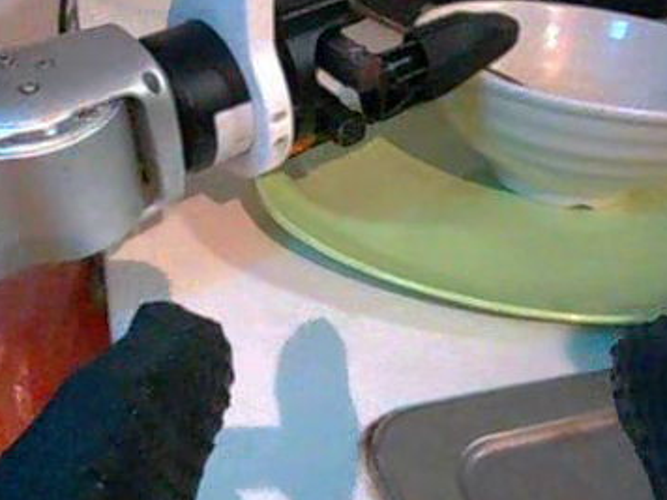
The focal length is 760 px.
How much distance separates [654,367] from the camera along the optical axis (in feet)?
0.293

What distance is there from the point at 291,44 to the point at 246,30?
19mm

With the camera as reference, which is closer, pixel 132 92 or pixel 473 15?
pixel 132 92

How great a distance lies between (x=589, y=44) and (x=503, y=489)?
0.856 feet

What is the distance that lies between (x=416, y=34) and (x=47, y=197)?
0.138m

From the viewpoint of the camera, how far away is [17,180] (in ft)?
0.670

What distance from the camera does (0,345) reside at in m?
0.422

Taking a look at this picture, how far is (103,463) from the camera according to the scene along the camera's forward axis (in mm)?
68

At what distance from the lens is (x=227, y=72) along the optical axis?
9.40 inches

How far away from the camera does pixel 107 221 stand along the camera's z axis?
230 mm

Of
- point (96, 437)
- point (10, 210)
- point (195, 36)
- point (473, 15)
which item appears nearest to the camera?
point (96, 437)

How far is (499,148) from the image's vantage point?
311mm

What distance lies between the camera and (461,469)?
209 mm

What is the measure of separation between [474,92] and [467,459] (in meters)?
0.151

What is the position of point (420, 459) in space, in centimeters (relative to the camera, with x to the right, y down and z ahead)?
(2.5, 6.0, 21.1)

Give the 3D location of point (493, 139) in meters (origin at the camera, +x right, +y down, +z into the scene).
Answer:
(0.065, -0.045, 0.307)

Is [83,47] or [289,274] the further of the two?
[289,274]

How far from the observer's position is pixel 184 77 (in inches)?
9.21

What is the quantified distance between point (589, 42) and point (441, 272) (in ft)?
0.573

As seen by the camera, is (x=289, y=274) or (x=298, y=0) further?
(x=289, y=274)

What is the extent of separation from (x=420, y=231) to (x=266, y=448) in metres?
0.127

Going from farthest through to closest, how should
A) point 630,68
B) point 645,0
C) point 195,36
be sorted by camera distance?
point 645,0 > point 630,68 > point 195,36

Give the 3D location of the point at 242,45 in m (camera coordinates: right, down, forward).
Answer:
(-0.028, -0.063, 0.235)
